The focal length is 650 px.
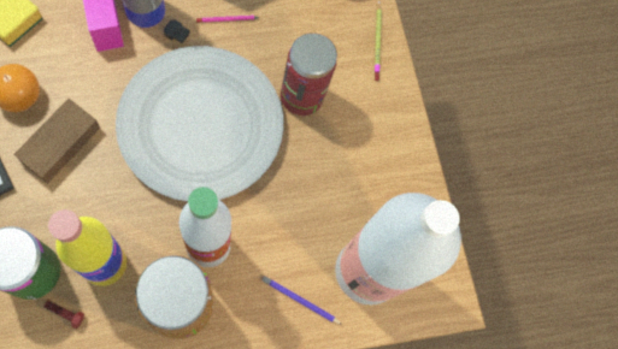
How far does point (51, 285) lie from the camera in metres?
0.808

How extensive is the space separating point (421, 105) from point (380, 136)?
3.18 inches

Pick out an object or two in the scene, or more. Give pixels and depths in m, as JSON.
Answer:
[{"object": "jar", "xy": [307, 74], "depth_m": 0.814}]

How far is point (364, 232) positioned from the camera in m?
0.712

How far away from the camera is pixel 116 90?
91.8 cm

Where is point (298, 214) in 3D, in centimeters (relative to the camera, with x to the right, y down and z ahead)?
(-1.5, 5.5, 89.7)

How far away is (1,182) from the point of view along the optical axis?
0.841m

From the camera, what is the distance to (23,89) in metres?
0.845

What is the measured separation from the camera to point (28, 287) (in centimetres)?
74.3

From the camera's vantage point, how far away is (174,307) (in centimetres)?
70.5

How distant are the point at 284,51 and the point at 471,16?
3.037 feet

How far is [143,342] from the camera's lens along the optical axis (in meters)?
0.822

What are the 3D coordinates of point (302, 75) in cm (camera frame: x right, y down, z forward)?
(-0.8, -12.6, 82.1)
